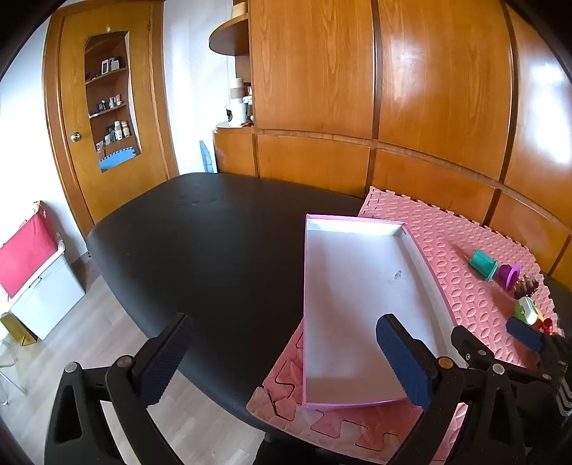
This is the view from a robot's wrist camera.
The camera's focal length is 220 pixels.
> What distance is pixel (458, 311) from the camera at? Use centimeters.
24.3 centimeters from the camera.
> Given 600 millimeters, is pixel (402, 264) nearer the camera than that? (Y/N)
Y
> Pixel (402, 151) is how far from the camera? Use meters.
Roughly 0.474 meters from the viewpoint.
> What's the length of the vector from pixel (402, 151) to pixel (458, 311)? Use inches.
Estimated: 16.6 inches.
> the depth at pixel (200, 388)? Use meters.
The camera is 0.226 meters from pixel (200, 388).
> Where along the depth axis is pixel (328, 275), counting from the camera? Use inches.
Close to 11.9 inches.
